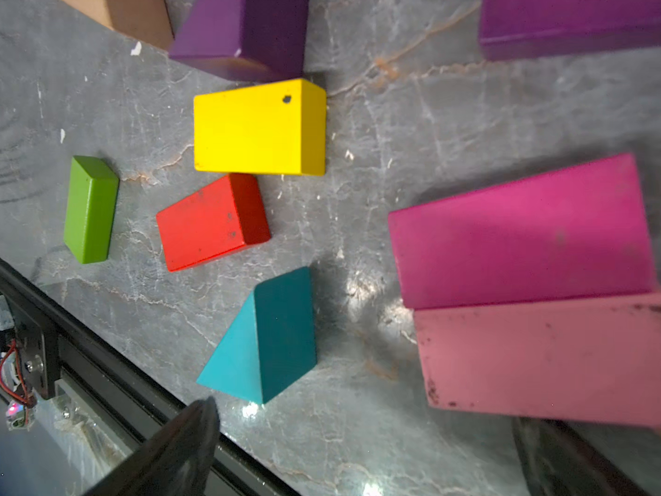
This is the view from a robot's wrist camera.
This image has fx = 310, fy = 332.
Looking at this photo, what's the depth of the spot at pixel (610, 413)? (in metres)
Roughly 0.067 metres from the viewpoint.
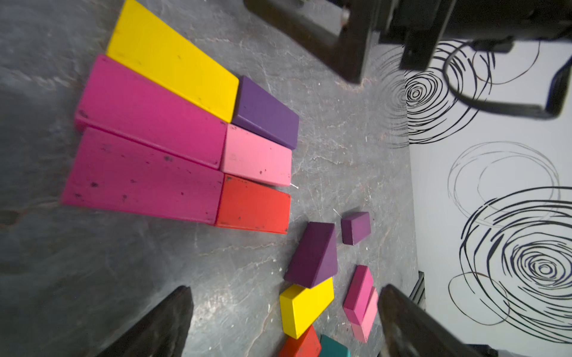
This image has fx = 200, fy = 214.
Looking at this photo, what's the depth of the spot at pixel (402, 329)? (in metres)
Roughly 0.077 metres from the viewpoint.
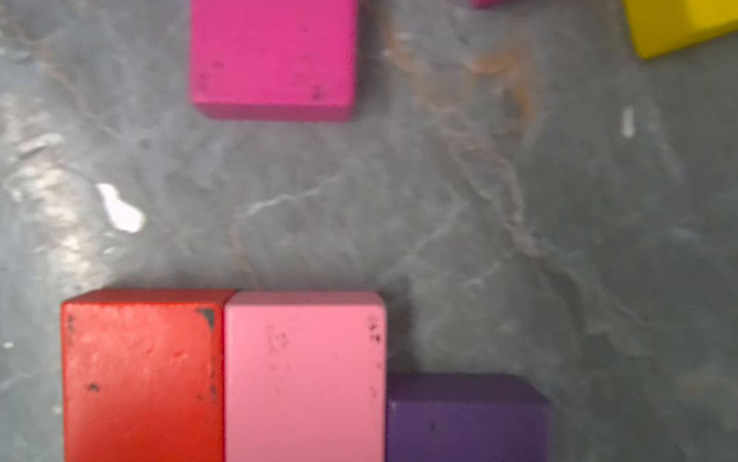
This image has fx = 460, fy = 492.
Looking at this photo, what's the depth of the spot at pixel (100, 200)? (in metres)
Roughly 0.088 metres from the viewpoint.
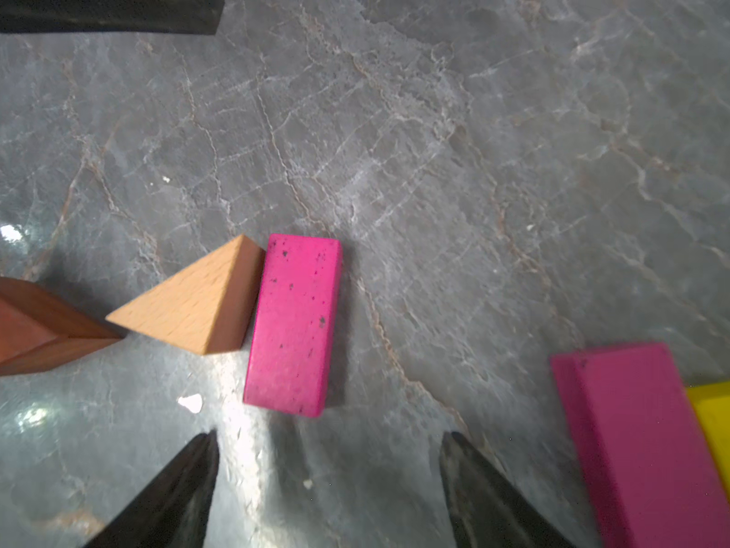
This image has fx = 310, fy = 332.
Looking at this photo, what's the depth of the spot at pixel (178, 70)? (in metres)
Roughly 0.150 metres from the viewpoint.
